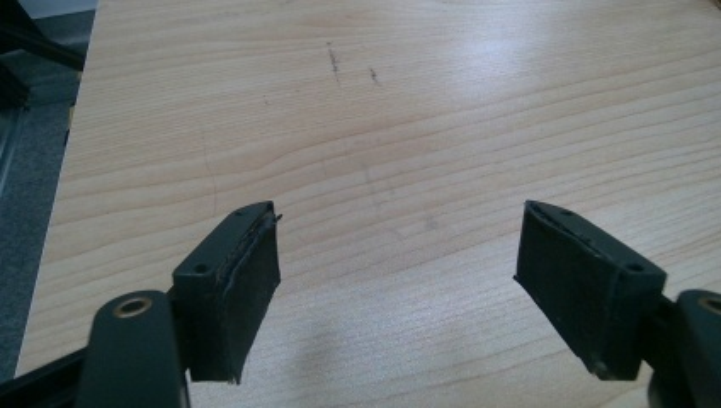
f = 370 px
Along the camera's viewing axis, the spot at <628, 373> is 7.3 cm out.
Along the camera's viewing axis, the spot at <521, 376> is 12.8 cm out.
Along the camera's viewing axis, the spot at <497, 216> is 16.2 cm out.
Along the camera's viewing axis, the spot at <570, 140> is 18.4 cm out.
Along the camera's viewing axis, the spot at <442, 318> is 14.0 cm out.
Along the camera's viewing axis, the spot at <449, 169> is 17.7 cm out.
